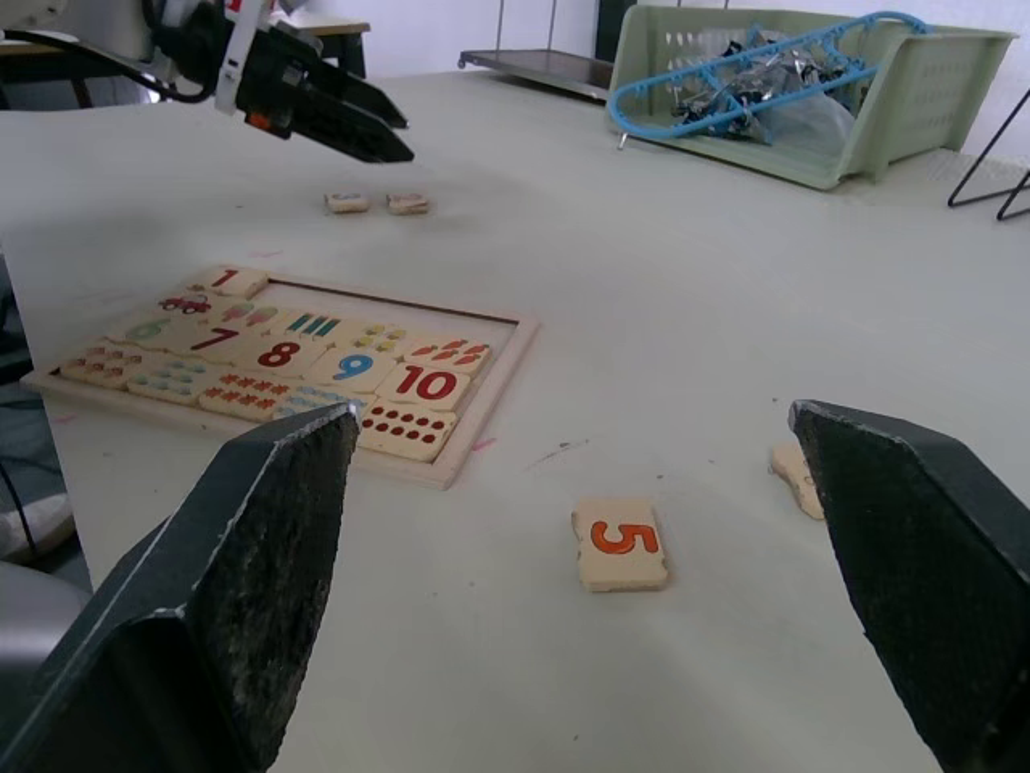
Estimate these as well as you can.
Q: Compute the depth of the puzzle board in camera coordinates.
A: The camera is 29.5 cm from the puzzle board.
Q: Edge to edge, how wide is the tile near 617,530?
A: The tile near 617,530: about 2.6 cm.
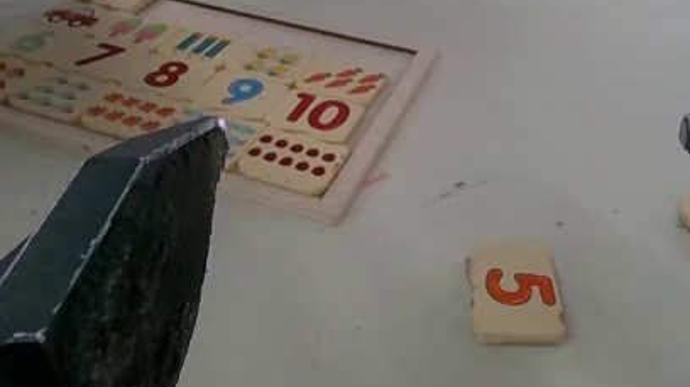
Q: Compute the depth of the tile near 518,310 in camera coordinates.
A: The camera is 19.6 cm from the tile near 518,310.
